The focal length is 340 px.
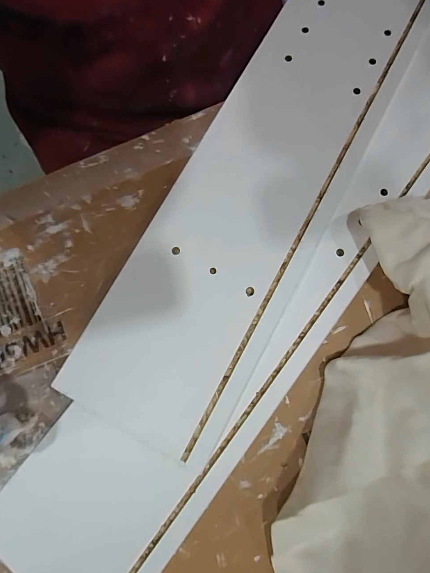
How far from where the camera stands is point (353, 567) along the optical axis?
243 millimetres

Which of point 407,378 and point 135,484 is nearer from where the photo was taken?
point 407,378

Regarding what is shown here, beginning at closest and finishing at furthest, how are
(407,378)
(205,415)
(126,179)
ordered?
(407,378), (205,415), (126,179)

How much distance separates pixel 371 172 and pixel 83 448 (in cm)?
29.9

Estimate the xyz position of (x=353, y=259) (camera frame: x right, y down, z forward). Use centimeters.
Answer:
(11.2, -2.3, 26.3)

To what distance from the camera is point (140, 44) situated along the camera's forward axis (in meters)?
0.293

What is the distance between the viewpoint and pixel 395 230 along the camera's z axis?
0.762 ft

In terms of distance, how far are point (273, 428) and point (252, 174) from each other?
0.195 meters

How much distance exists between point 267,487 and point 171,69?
1.216 feet

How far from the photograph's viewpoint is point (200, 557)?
267 millimetres

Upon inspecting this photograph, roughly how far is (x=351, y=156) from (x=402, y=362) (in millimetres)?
159

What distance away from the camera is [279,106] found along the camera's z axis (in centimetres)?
26.3

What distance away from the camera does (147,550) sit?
0.854ft

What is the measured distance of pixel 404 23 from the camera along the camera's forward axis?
0.259 metres

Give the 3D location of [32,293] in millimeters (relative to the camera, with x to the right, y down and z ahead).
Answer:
(-144, 3, 290)

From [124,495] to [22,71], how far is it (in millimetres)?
393

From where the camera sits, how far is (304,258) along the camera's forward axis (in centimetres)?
25.7

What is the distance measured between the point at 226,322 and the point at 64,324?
0.132 meters

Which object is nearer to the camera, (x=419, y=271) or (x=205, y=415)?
(x=419, y=271)

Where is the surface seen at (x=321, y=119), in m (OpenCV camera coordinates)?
(0.087, -0.137, 0.259)

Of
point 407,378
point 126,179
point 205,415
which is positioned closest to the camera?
point 407,378

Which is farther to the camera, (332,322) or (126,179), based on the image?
(126,179)

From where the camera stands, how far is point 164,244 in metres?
0.263
